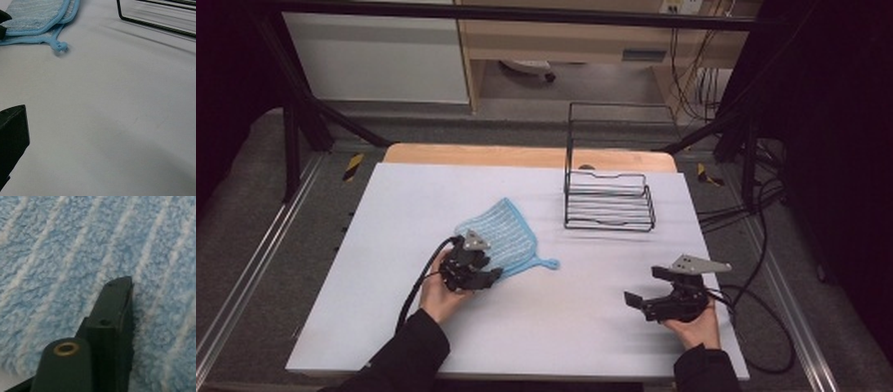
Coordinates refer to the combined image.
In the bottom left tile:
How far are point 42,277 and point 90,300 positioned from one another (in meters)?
0.02

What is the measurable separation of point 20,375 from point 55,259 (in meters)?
0.04

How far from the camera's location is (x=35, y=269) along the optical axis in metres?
0.11

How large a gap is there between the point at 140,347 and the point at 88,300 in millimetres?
25

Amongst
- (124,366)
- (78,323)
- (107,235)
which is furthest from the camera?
(107,235)

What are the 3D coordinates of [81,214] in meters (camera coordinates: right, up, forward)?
(-0.007, 0.037, 0.135)

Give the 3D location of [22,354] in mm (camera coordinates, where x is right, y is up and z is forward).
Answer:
(-24, -20, 102)

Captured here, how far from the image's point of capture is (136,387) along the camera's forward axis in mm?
88

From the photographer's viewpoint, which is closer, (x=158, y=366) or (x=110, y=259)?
(x=158, y=366)

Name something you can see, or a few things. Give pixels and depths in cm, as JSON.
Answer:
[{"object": "blue striped cloth", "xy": [67, 244], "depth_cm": 12.3}]

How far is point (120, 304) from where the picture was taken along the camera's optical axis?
0.264 feet

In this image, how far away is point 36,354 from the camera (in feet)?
0.33

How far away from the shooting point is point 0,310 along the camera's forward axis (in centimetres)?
10.3

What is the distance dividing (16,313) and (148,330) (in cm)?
4.4

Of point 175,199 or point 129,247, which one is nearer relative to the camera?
point 129,247

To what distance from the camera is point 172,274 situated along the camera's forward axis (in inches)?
3.92

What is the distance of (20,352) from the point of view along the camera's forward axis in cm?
10.3

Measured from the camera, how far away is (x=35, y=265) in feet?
0.36
